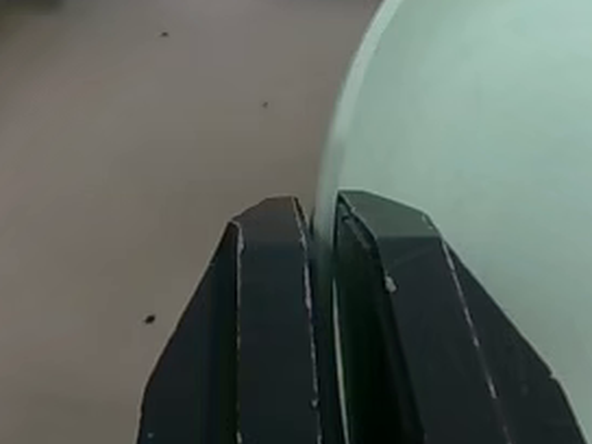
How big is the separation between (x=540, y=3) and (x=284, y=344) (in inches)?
4.20

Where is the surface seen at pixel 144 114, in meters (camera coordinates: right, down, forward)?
(-0.026, -0.018, 0.143)

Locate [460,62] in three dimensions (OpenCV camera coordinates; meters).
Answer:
(0.027, -0.027, 0.144)

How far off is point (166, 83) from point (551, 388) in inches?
3.68

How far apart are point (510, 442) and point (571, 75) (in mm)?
109

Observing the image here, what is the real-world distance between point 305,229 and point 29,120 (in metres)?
0.067

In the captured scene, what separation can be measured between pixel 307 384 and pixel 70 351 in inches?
2.64

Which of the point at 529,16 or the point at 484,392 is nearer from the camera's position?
the point at 484,392

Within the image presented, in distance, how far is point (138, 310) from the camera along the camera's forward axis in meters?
0.131

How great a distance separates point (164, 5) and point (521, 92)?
0.212 feet

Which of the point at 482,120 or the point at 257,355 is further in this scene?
the point at 482,120

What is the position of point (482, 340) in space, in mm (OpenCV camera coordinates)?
(15, 10, 73)

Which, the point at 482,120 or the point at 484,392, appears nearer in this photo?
the point at 484,392

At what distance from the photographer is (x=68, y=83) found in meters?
0.139

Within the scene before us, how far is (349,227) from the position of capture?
8.8 cm

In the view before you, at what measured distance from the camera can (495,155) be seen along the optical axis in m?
0.146

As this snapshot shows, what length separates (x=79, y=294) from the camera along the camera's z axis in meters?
0.129

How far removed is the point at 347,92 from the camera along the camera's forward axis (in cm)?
11.1

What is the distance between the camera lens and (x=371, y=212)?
0.090 metres

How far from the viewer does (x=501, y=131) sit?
5.84 inches

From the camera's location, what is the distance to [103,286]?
0.131 metres
